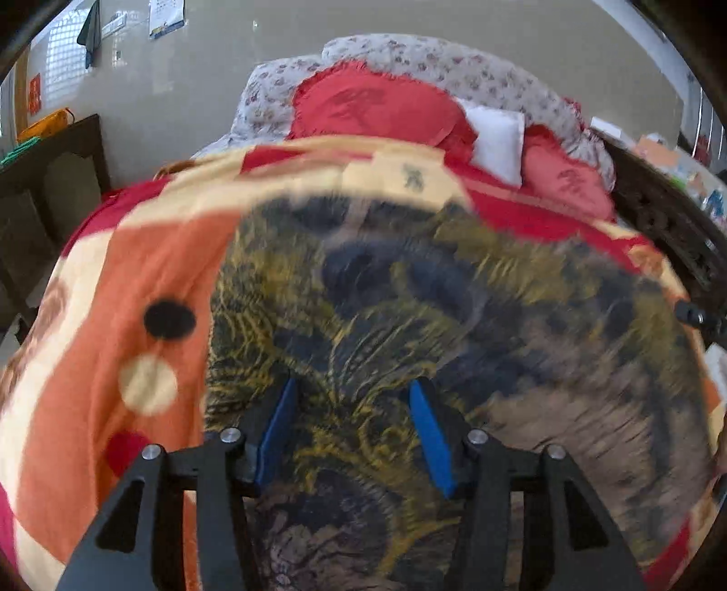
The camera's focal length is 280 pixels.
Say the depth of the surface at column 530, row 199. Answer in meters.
0.276 meters

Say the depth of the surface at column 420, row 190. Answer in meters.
0.218 meters

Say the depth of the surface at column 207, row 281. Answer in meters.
0.150 meters

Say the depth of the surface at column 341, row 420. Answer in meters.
0.106 meters

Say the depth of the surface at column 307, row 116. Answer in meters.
0.539 meters

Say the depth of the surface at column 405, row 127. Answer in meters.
0.466 meters

